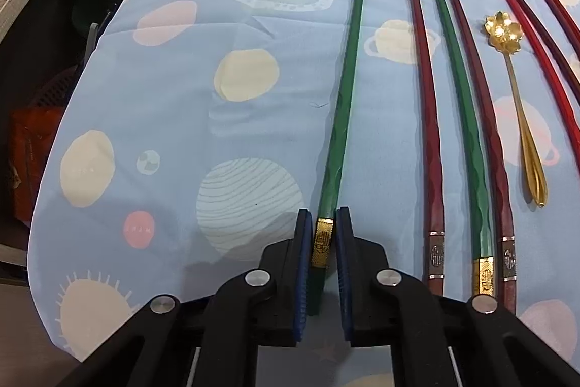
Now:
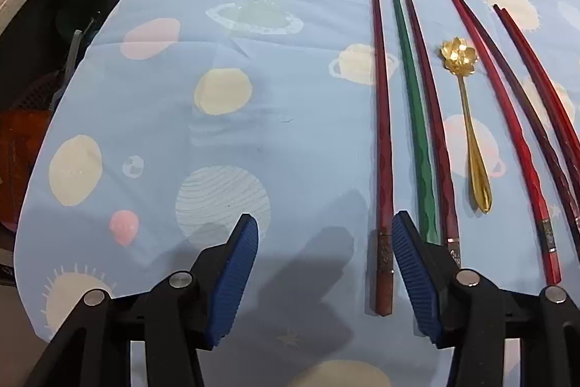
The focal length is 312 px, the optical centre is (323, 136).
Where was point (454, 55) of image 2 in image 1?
[499, 30]
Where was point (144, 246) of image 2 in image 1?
[161, 251]
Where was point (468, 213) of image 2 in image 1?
[522, 207]
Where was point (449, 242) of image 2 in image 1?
[504, 240]
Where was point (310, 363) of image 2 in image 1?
[347, 379]
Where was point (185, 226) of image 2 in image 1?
[208, 228]
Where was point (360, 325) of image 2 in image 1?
hidden
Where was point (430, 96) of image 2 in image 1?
[477, 76]
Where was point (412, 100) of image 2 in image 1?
[458, 80]
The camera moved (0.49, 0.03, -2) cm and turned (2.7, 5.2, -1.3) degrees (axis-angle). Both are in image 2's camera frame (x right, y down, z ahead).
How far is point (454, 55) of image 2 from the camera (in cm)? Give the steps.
In image 1: (499, 30)
Lens distortion: too large to triangulate
Depth by eye: about 19.1 cm
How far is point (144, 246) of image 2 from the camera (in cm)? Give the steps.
In image 1: (161, 251)
Lens distortion: too large to triangulate
Depth by eye: about 13.2 cm
